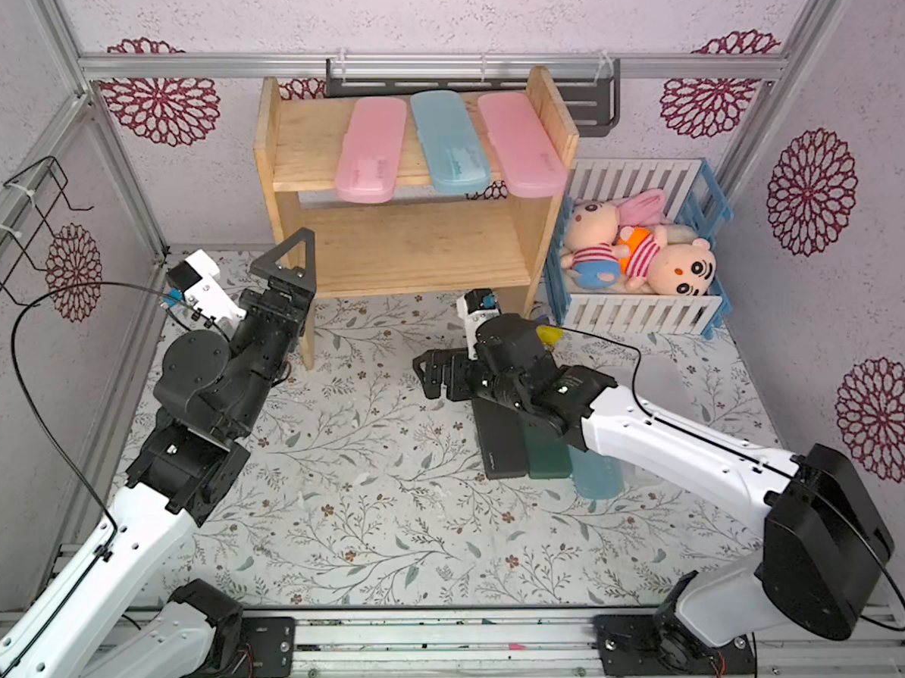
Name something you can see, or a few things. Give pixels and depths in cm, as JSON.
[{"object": "white and blue toy crib", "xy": [697, 208], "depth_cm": 115.4}, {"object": "aluminium base rail", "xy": [615, 657], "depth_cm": 74.1}, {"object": "cartoon boy plush doll", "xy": [650, 264], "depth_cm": 105.1}, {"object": "pink rabbit plush doll", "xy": [593, 259], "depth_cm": 107.0}]
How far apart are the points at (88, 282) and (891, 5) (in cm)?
132.0
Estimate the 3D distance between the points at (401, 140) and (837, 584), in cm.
63.3
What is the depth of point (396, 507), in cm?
88.1
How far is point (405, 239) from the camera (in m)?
0.956
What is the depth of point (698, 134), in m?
1.091
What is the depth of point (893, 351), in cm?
78.6
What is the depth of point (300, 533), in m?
0.856
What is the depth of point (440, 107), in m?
0.805
